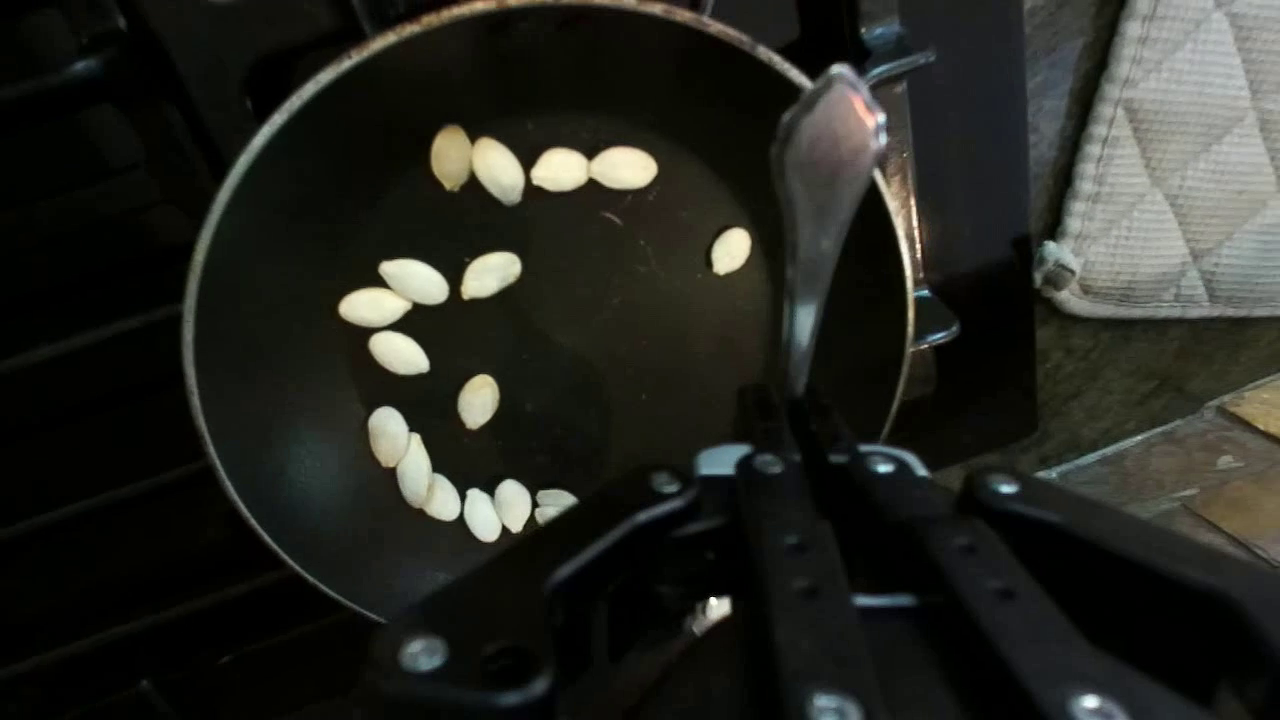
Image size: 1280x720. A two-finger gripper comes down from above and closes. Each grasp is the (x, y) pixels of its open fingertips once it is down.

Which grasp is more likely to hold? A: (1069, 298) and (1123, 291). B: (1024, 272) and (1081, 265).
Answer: B

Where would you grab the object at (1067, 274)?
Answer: [[1022, 277], [1083, 261]]

